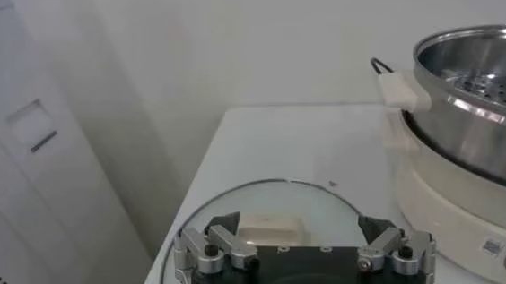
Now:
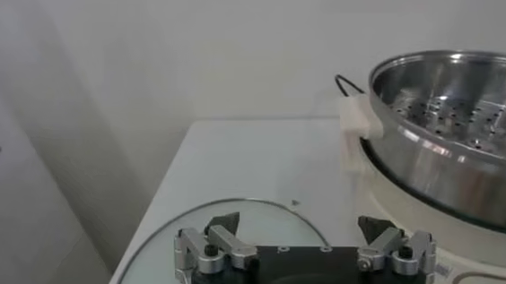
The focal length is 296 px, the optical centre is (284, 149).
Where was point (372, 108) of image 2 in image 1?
[418, 81]
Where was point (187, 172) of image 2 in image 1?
[225, 155]
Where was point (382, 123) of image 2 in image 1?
[429, 94]
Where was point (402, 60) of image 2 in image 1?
[448, 36]
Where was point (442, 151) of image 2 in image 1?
[497, 119]
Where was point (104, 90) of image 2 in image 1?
[146, 78]
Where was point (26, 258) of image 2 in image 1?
[79, 234]
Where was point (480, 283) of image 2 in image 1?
out of view
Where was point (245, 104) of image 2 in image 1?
[279, 90]
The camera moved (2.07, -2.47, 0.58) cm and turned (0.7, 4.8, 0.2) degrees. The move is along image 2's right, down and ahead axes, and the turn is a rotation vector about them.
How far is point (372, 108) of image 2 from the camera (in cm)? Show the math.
Same point in image 1: (418, 81)
Lens distortion: small
Corrected for the turn = (418, 81) rotated by (-0.7, -4.8, -0.2) degrees = (389, 87)
Parallax in y = 87 - 108 = -21 px
Pixels from centre = 87 - 149 = -62 px
Depth = (focal length * move down - pixels from centre * move ahead) / parallax = (296 * (-2.47) - (-62) * 0.58) / (-21) = (-731.12 - (-35.96)) / (-21) = -695.16 / (-21) = 33.1 cm
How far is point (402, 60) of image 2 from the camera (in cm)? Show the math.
Same point in image 1: (448, 36)
Lens distortion: small
Corrected for the turn = (448, 36) rotated by (-0.7, -4.8, -0.2) degrees = (416, 44)
Parallax in y = 44 - 60 = -16 px
Pixels from centre = 44 - 149 = -105 px
Depth = (focal length * move down - pixels from centre * move ahead) / parallax = (296 * (-2.47) - (-105) * 0.58) / (-16) = (-731.12 - (-60.9)) / (-16) = -670.22 / (-16) = 41.9 cm
